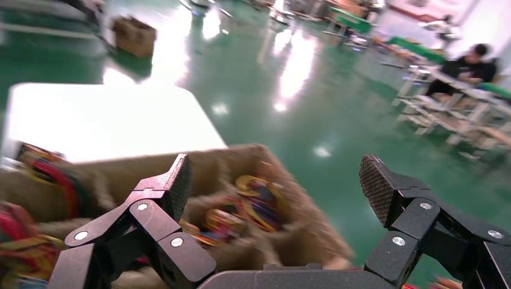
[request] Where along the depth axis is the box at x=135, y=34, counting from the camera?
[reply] It's 278.1 cm away.
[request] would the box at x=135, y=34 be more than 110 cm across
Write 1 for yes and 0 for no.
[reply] 0
